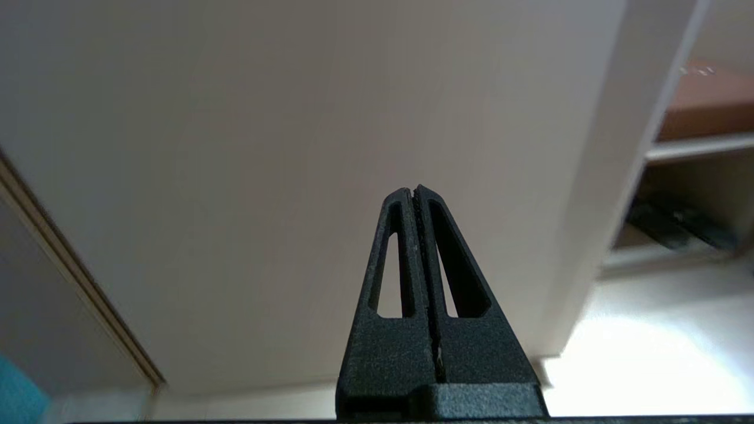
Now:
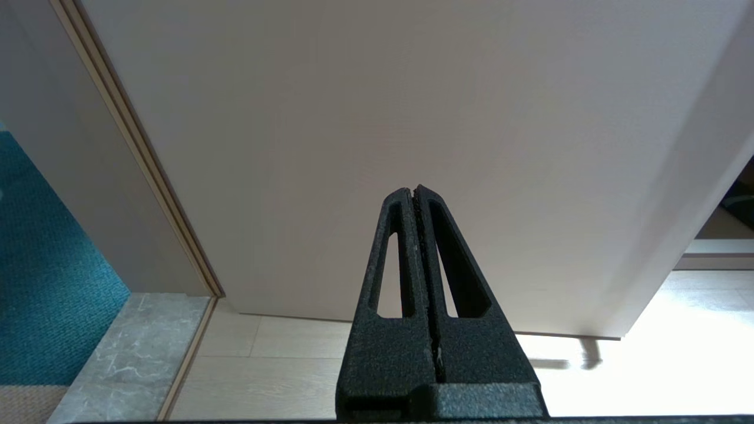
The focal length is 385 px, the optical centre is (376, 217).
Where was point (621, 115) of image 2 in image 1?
[527, 167]
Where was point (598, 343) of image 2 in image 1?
[543, 362]
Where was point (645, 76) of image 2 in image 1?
[541, 134]
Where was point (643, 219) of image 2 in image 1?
[561, 252]
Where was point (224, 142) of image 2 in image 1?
[149, 229]
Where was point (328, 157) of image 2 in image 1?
[262, 232]
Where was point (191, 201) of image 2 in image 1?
[117, 291]
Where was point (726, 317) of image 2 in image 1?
[643, 320]
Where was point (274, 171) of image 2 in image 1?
[206, 251]
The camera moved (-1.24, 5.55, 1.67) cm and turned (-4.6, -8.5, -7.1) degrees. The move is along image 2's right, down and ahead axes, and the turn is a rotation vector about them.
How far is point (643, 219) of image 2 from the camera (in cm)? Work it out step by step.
Match in image 1: (561, 252)
Lens distortion: small
Corrected for the turn = (561, 252) rotated by (4.6, 8.5, 7.1) degrees = (631, 251)
Disparity in y = 251 - 219 = 32 px
Pixels from centre = 251 - 217 = 34 px
Depth = (focal length * move down - pixels from centre * move ahead) / disparity = (385 * 5.55 - 34 * 1.67) / 32 = (2136.75 - 56.78) / 32 = 2079.97 / 32 = 65.0 cm
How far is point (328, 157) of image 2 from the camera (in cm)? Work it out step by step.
Match in image 1: (262, 232)
Lens distortion: small
Corrected for the turn = (262, 232) rotated by (4.6, 8.5, 7.1) degrees = (323, 191)
Disparity in y = 191 - 157 = 34 px
Pixels from centre = 191 - 217 = -26 px
Depth = (focal length * move down - pixels from centre * move ahead) / disparity = (385 * 5.55 - (-26) * 1.67) / 34 = (2136.75 - (-43.42)) / 34 = 2180.17 / 34 = 64.1 cm
